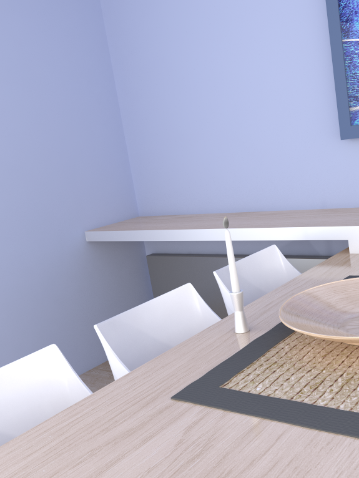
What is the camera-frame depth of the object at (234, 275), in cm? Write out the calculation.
Edges: (225, 217), (242, 332)
Physical span parallel to the image plane ≈ 34.1 cm
Apparent span = √((242 - 225)² + (332 - 217)²) = 116 px
Focal length ≈ 550 px
Distance = focal length · physical span / apparent span = 550 · 34.1 / 116 = 161.7 cm
